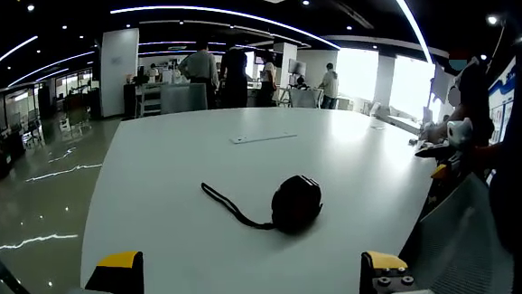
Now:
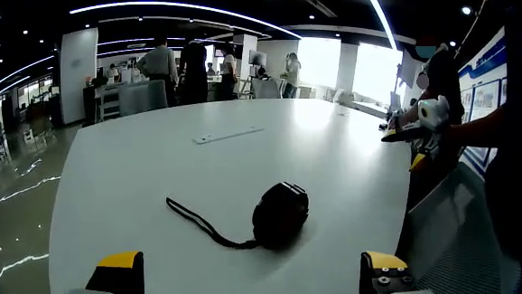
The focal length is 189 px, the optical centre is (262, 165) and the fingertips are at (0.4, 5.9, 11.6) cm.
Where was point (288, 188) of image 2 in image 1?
[304, 180]
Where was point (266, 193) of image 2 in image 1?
[285, 182]
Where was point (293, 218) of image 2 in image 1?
[307, 208]
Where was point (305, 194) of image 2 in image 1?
[318, 187]
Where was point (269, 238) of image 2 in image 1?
[285, 223]
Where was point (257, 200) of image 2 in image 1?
[277, 187]
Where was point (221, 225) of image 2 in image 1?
[245, 208]
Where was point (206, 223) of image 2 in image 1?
[233, 206]
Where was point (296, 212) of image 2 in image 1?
[310, 202]
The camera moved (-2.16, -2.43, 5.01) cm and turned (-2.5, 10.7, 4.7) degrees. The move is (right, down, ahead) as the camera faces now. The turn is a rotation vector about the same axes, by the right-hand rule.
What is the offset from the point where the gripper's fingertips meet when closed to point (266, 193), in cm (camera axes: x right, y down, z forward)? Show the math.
Same point in image 1: (285, 182)
Lens distortion: small
Corrected for the turn = (285, 182) rotated by (2.5, -10.7, -4.7) degrees = (251, 173)
Disparity in y = 173 - 193 = -20 px
Pixels from centre = 173 - 165 = 8 px
Depth = (focal length * move down - pixels from centre * move ahead) / disparity = (189 * (-2.43) - 8 * 5.01) / (-20) = (-459.27 - 40.08) / (-20) = -499.35 / (-20) = 25.0 cm
Right of the camera = (x - centre x) * depth / focal length = (266 - 262) * 25.0 / 189 = 0.5 cm
Down from the camera = (y - centre y) * depth / focal length = (193 - 165) * 25.0 / 189 = 3.7 cm
From the fingertips = (right, down, depth) - fingertips = (0.5, 3.7, 25.0) - (0.4, 5.9, 11.6) = (0.1, -2.2, 13.4) cm
Between the fingers? no
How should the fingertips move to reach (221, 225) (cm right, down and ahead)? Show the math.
Same point in image 1: (245, 208)
Lens distortion: too large to triangulate
Estimated depth: about 29.6 cm
Right of the camera: about -6.8 cm
Down from the camera: about 9.9 cm
From the fingertips = (right, down, depth) - fingertips = (-6.8, 9.9, 29.6) - (0.4, 5.9, 11.6) = (-7.2, 4.0, 18.0) cm
Between the fingers? no
